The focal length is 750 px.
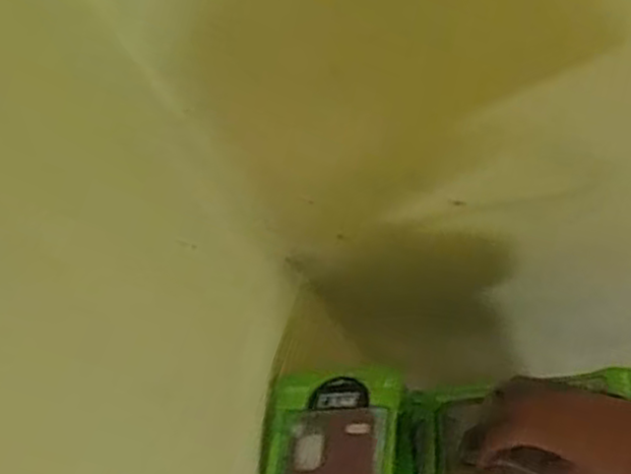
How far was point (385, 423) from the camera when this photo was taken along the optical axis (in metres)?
0.675

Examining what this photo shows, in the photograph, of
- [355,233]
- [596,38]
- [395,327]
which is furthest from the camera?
[395,327]

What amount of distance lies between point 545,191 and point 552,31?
0.739ft

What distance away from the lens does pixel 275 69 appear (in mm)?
560

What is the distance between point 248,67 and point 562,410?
13.65 inches

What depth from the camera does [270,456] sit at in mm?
710

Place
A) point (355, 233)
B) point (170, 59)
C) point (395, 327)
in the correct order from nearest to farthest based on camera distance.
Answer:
point (170, 59)
point (355, 233)
point (395, 327)

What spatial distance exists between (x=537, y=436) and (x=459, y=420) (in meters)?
0.131

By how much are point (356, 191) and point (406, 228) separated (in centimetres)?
8.7

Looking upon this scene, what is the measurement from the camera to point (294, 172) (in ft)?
2.222

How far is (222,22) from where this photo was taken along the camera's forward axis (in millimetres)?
526

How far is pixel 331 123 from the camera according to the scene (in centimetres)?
61.5

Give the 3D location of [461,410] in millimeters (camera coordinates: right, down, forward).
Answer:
(140, 166, 708)

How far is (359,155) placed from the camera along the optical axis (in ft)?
2.149

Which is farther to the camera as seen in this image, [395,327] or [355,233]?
[395,327]

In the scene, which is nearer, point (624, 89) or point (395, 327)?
point (624, 89)

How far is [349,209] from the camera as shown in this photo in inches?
28.93

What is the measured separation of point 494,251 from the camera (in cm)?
81.6

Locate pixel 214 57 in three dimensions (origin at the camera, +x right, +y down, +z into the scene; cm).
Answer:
(-6.3, -12.4, 55.3)

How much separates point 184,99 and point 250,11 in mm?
100

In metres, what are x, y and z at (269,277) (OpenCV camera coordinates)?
(-0.042, 0.043, 0.851)

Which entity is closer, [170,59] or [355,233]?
[170,59]

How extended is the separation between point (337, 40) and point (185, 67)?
10.7cm
